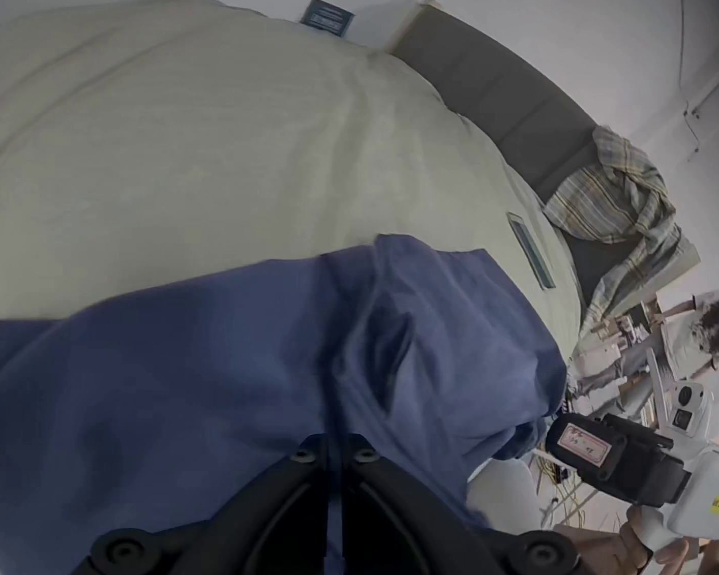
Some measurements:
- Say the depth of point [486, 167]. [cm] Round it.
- Roughly 57 cm.
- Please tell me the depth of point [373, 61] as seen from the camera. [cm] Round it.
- Roughly 64 cm.
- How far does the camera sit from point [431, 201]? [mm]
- Roughly 338 mm.
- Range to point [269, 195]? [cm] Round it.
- Roughly 20 cm.
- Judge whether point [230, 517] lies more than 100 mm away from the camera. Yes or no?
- No.
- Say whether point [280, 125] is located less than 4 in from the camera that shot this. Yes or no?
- No.
